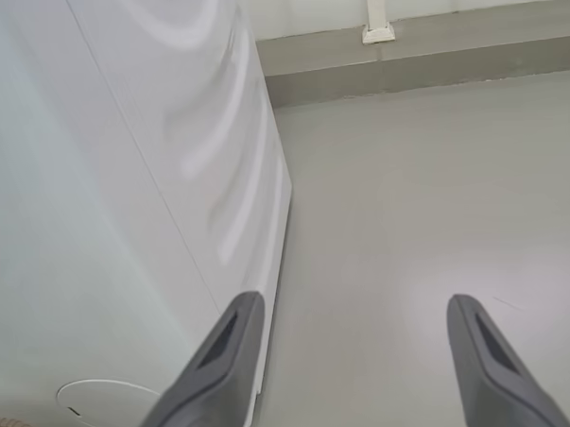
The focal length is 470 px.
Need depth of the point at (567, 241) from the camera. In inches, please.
About 20.2 in.
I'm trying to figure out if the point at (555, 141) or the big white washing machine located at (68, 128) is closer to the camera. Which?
The big white washing machine located at (68, 128).
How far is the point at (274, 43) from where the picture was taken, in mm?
About 982 mm.
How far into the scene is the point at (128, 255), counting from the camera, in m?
About 0.279 m.
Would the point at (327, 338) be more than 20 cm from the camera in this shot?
Yes.
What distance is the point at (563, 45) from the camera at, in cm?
About 77.1 cm.
